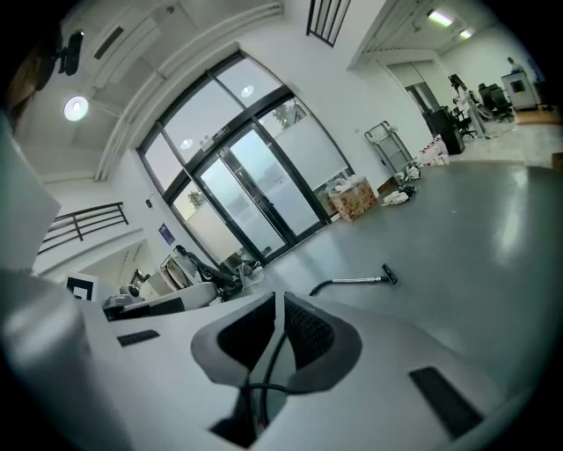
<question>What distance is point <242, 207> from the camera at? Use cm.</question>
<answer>around 248.2 cm</answer>
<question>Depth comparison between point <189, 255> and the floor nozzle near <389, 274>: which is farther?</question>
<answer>point <189, 255></answer>
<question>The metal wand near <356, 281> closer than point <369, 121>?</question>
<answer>yes</answer>
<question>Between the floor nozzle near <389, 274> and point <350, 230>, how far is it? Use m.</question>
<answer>around 1.066 m</answer>
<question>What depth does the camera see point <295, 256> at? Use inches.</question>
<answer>around 89.8 in</answer>
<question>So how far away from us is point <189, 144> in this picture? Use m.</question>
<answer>around 2.125 m</answer>
